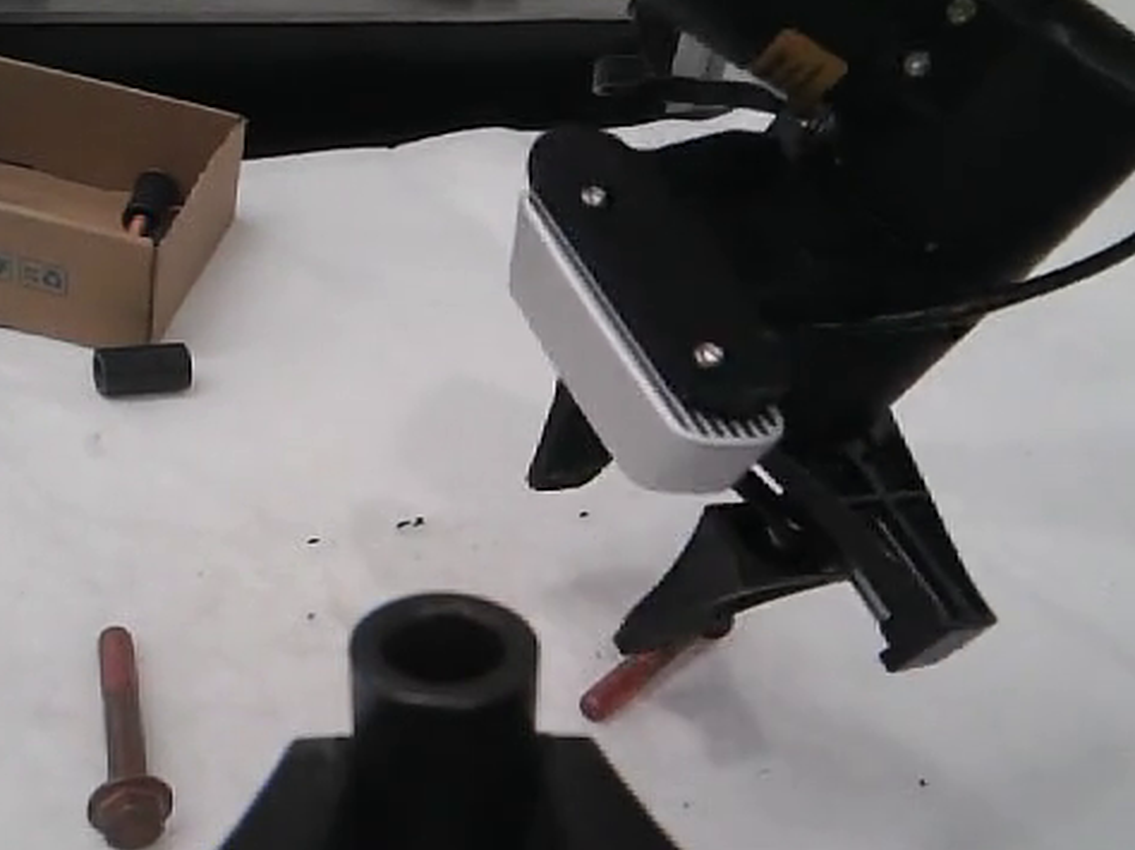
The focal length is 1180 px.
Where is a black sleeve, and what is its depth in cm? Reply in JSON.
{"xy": [444, 721], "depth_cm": 10.2}
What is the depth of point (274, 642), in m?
0.34
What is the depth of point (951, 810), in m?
0.34
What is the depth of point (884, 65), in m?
0.21
